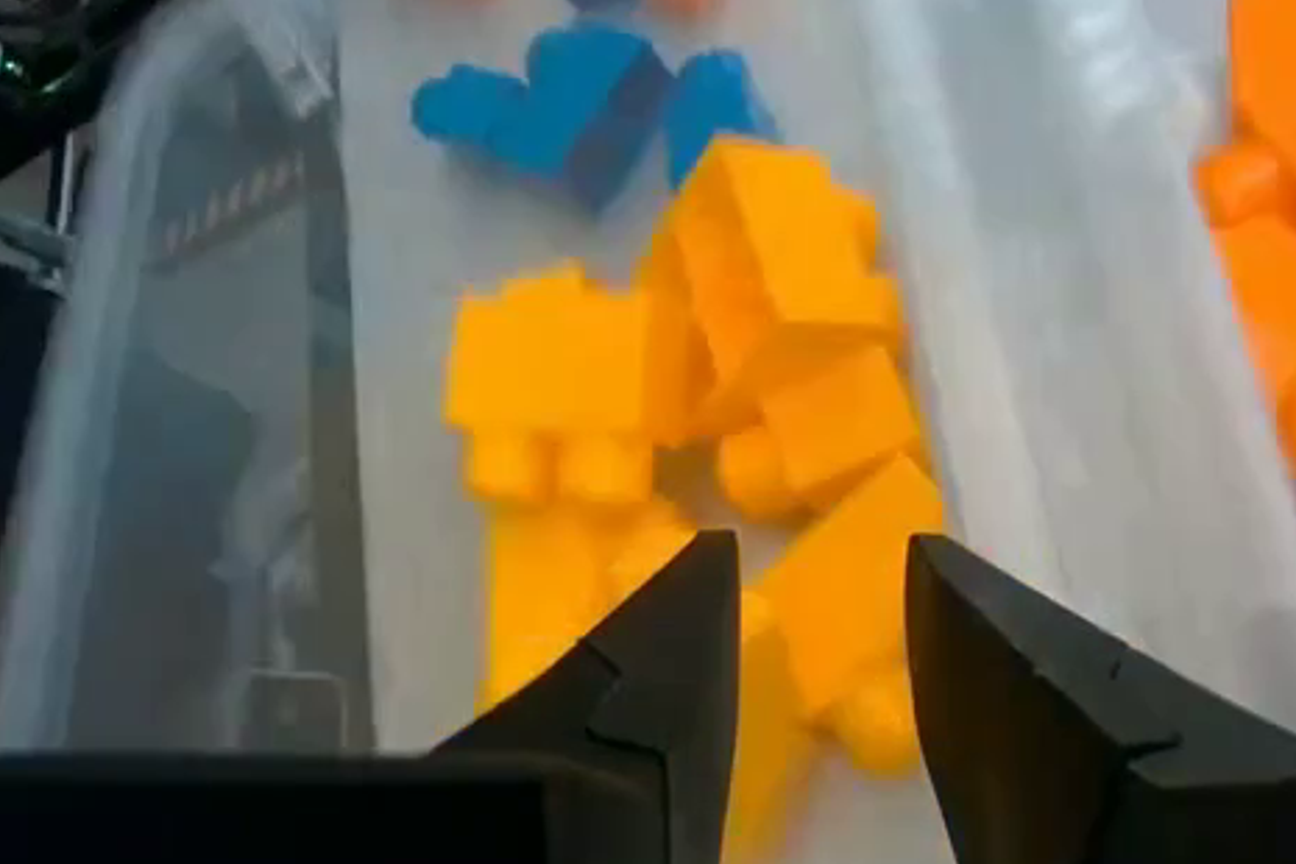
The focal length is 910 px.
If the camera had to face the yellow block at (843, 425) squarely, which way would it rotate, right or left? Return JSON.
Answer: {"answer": "right"}
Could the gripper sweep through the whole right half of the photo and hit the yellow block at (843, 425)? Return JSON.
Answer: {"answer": "yes"}
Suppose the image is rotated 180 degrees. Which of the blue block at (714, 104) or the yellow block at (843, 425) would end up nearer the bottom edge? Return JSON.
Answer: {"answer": "the blue block"}
